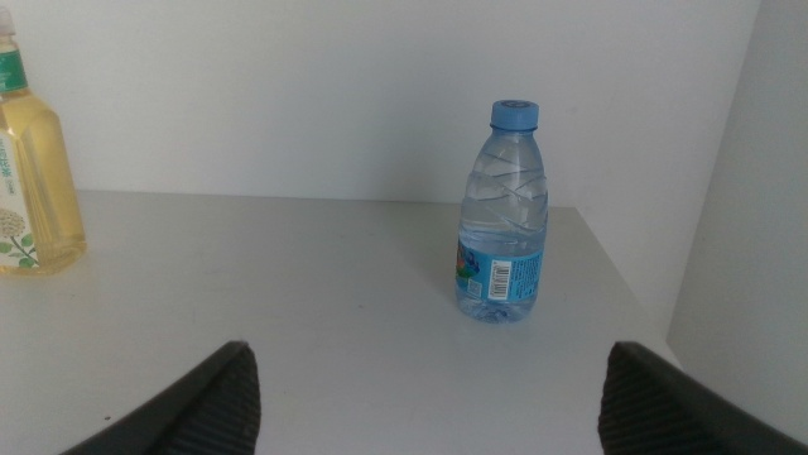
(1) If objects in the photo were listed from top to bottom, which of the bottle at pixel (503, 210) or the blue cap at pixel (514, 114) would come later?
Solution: the bottle
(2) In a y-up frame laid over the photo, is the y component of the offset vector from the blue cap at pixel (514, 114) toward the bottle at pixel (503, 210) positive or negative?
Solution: negative
